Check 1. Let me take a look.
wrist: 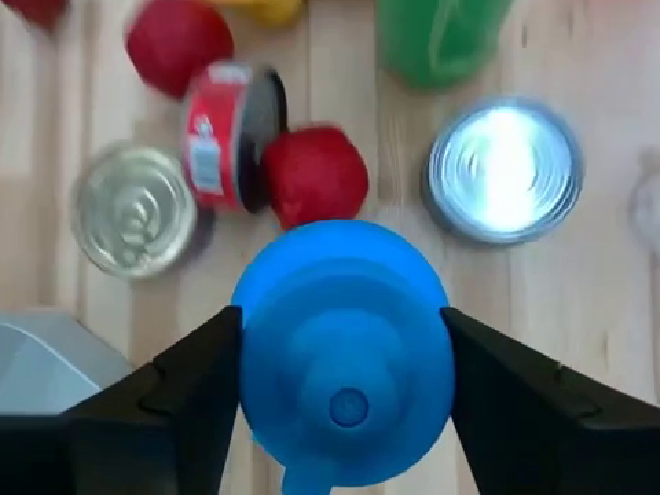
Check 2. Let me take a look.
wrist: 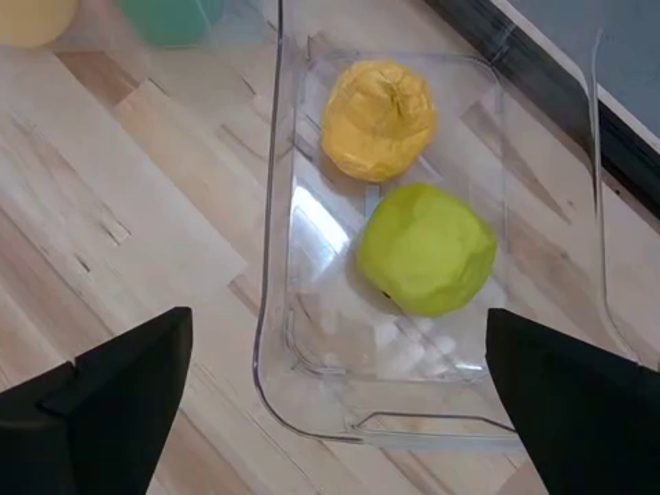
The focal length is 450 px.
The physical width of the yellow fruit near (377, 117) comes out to 63 mm.
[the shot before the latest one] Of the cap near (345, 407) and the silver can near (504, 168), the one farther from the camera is the silver can.
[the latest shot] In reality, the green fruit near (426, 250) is 71 mm wide.
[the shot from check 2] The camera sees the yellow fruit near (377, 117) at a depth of 253 mm.
